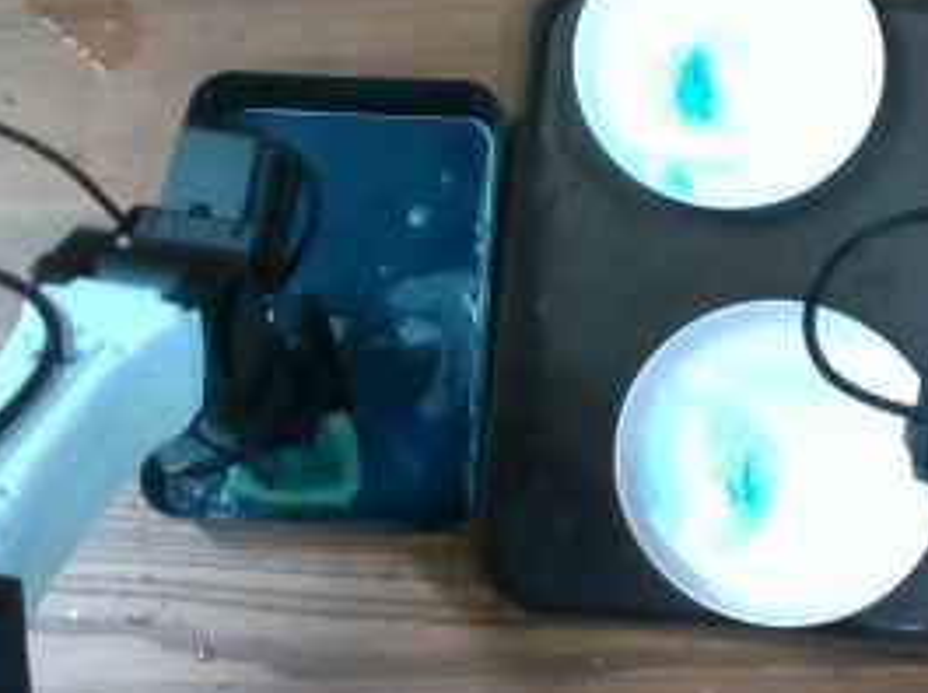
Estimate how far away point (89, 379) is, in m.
0.554
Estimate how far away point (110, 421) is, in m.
0.554
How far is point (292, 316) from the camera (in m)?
0.812
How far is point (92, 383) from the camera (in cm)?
55.2
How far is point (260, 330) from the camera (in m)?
0.677
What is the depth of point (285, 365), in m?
0.774
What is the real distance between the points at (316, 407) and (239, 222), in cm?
13.6
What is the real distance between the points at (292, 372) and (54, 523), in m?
0.279
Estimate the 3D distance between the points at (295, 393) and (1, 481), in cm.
30.5
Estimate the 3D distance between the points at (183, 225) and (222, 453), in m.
0.148
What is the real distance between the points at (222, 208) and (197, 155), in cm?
2.7
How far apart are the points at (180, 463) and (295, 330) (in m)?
0.087
